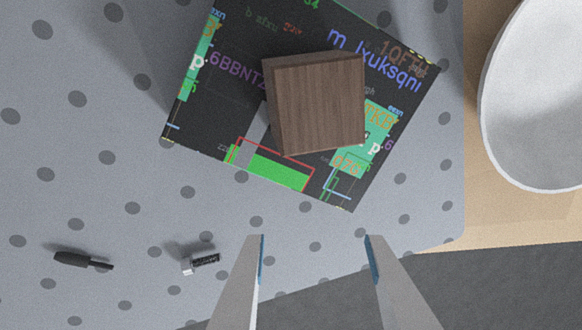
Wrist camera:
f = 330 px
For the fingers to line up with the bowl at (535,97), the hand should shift 194 mm to the right.
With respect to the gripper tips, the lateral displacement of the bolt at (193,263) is 89 mm to the left.
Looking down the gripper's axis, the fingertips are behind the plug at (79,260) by 73 mm.
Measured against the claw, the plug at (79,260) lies left.
